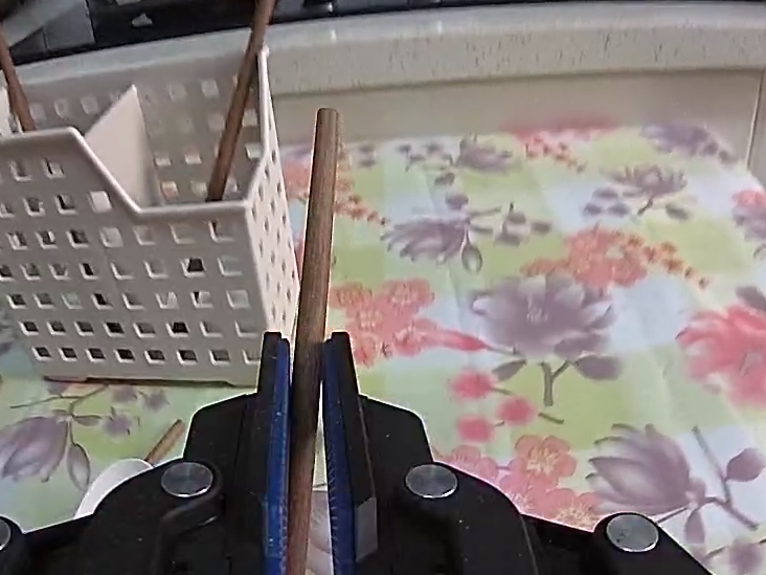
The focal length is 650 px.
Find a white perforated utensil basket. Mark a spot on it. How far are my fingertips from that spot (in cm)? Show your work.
Where the fingertips would meet: at (303, 375), depth ~ 12.9 cm
White perforated utensil basket: at (105, 248), depth ~ 27.8 cm
Ahead = object depth - fingertip depth = 27.8 - 12.9 = 14.9 cm
Right of the fingertips ~ -8.7 cm
Down from the fingertips ~ -1.4 cm
Straight-line distance = sqrt(ahead**2 + right**2 + down**2) = sqrt(14.9**2 + (-8.7)**2 + (-1.4)**2) = 17.3 cm
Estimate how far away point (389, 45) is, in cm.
48.4
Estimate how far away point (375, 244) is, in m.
0.41
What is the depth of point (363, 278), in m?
0.38
